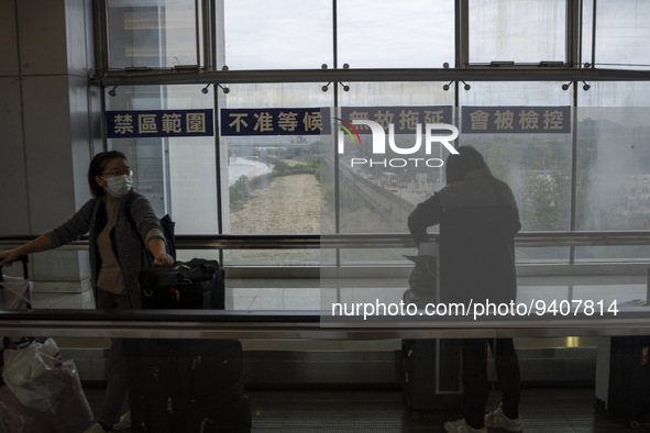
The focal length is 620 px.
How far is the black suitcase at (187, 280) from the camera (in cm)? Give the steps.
Endpoints: (139, 282), (224, 283)
Physical size ≈ 38.9 cm
Size in pixels = √((224 − 139)² + (283 − 282)²) = 85 px
Depth = focal length × physical size / size in pixels = 620 × 38.9 / 85 = 283.7 cm
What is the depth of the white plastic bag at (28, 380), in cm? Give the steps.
Endpoints: (47, 338), (47, 412)
Physical size ≈ 32.2 cm
Size in pixels = 412 − 338 = 74 px
Depth = focal length × physical size / size in pixels = 620 × 32.2 / 74 = 269.8 cm
